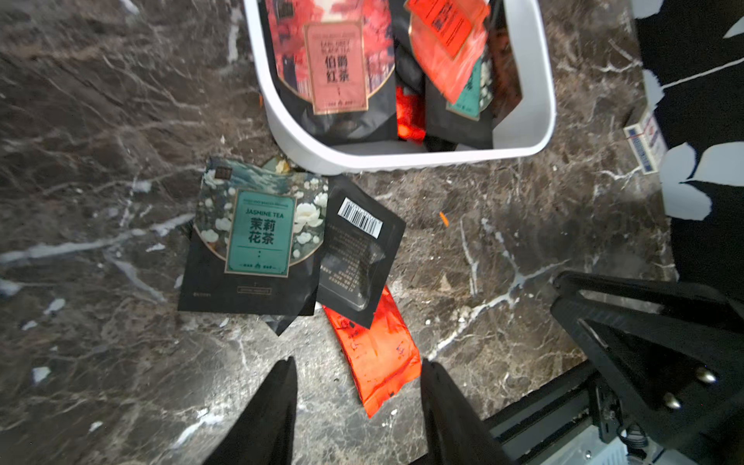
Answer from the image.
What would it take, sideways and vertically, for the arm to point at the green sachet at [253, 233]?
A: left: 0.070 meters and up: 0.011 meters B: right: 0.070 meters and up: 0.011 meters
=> A
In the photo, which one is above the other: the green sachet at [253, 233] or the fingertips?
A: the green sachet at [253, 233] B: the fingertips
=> A
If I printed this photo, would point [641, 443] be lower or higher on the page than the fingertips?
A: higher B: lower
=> B
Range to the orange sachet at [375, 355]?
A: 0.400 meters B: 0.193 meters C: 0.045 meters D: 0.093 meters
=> B
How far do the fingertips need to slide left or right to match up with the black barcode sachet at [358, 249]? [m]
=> left: 0.005 meters
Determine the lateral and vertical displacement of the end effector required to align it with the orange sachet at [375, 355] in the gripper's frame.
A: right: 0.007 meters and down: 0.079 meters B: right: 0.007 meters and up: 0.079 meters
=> A
